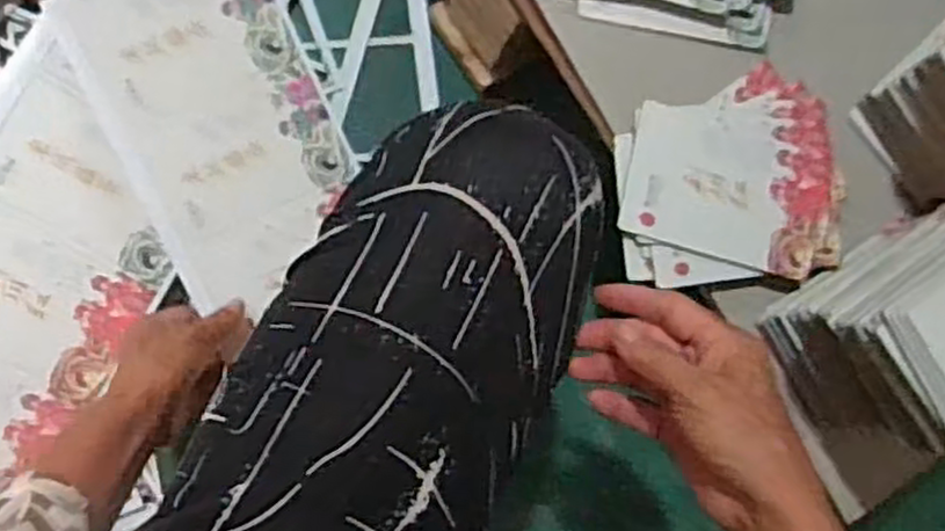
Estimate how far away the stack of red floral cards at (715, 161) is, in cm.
56.2
